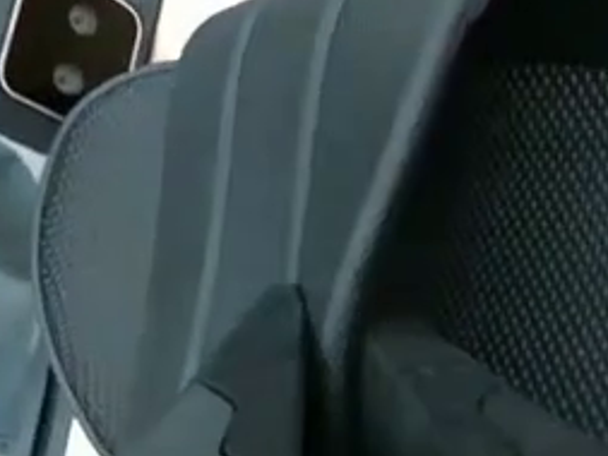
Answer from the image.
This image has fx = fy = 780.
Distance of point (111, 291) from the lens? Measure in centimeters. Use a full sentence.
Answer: The estimated depth of point (111, 291) from the camera is 16.3 centimeters.
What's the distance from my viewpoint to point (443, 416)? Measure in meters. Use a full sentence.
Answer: The distance from the camera to point (443, 416) is 0.069 meters.
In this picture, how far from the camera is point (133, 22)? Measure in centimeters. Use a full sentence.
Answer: The estimated depth of point (133, 22) from the camera is 22.4 centimeters.
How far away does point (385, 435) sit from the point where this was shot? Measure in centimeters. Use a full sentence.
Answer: Along the camera's viewing axis, point (385, 435) is 8.0 centimeters out.
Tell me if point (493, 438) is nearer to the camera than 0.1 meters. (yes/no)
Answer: yes
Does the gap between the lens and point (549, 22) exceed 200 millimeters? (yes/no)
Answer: no
